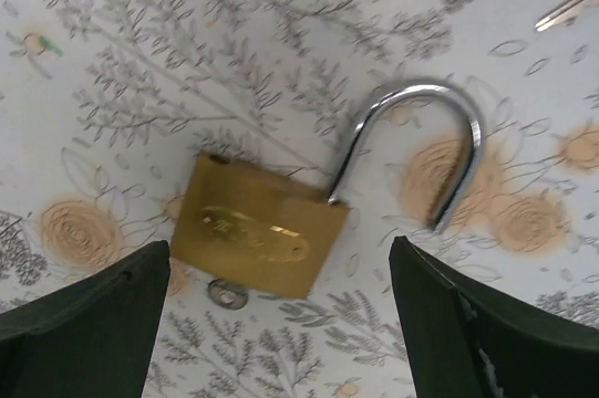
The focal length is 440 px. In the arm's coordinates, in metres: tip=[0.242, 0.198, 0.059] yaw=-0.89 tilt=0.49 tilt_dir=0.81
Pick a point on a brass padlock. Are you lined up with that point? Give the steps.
Brass padlock: at (255, 228)
Spot straight below the gripper: (285, 213)
Offset right in the picture ≈ -0.013 m
Offset up in the picture ≈ -0.007 m
Picture right, in the arm's axes = (cos(yaw), sin(yaw)) = (cos(-0.89), sin(-0.89)) = (0.629, -0.777)
Picture up, in the arm's axes = (-sin(yaw), cos(yaw)) = (0.777, 0.629)
Move = offset right * picture right + offset up * picture up = -0.013 * (0.629, -0.777) + (-0.007) * (0.777, 0.629) = (-0.014, 0.006) m
Target = tip + move = (0.242, 0.198) + (-0.014, 0.006) = (0.228, 0.204) m
Length of the move = sqrt((-0.014)^2 + 0.006^2) = 0.015 m
Lined up (within 0.02 m)? 0.015 < 0.02, so yes
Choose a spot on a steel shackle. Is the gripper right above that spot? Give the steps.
Steel shackle: at (395, 93)
Spot straight below the gripper: (285, 213)
Offset right in the picture ≈ 0.041 m
Offset up in the picture ≈ 0.046 m
Picture right, in the arm's axes = (cos(yaw), sin(yaw)) = (cos(-0.89), sin(-0.89)) = (0.629, -0.777)
Picture up, in the arm's axes = (-sin(yaw), cos(yaw)) = (0.777, 0.629)
Move = offset right * picture right + offset up * picture up = 0.041 * (0.629, -0.777) + 0.046 * (0.777, 0.629) = (0.062, -0.003) m
Target = tip + move = (0.242, 0.198) + (0.062, -0.003) = (0.304, 0.195) m
Length of the move = sqrt(0.062^2 + (-0.003)^2) = 0.062 m
Lined up (within 0.02 m)? 0.062 >= 0.02, so no
